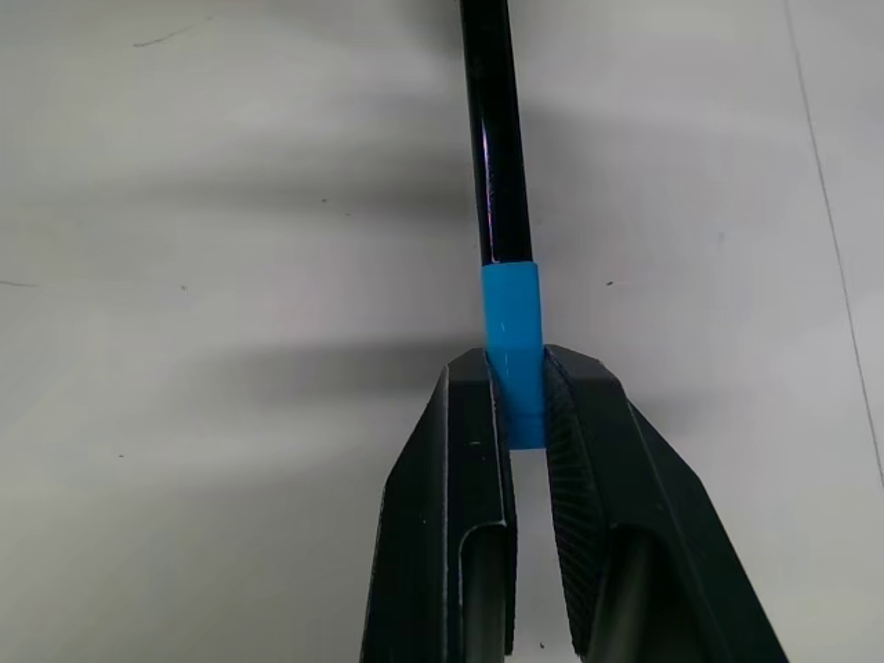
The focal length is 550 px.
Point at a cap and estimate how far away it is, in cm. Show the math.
Pixel: (510, 325)
Edges: (509, 263), (522, 449)
Size in pixels = sqrt((522 - 509)^2 + (449 - 263)^2) = 186 px
True size: about 3.2 cm
Depth = focal length * true size / size in pixels = 550 * 3.2 / 186 = 9.5 cm
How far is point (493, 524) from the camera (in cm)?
6.0
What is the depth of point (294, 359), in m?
0.140
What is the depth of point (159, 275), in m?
0.134
